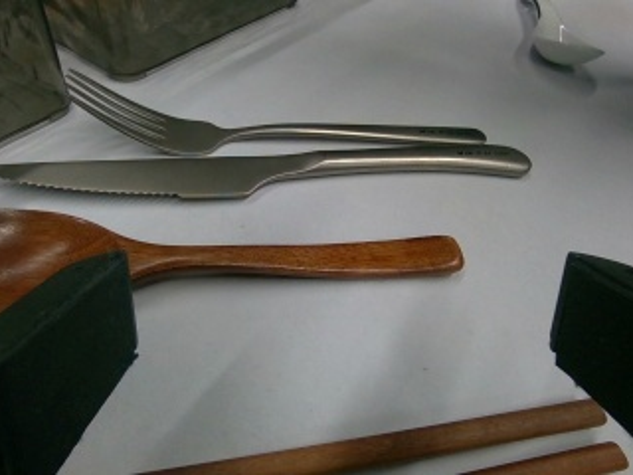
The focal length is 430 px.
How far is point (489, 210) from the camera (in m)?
0.185
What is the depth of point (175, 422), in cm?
11.4
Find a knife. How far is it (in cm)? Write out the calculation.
Location: (224, 177)
Endpoints: (33, 184), (529, 163)
Size in pixels = √((529 - 33)² + (184 - 163)²) = 496 px
Real size ≈ 21.0 cm
Distance from the camera = focal length · real size / size in pixels = 430 · 21.0 / 496 = 18.2 cm
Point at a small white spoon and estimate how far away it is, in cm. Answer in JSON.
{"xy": [558, 44], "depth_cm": 27.2}
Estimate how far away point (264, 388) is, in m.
0.122
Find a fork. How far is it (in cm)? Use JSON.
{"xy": [177, 135], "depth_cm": 18.2}
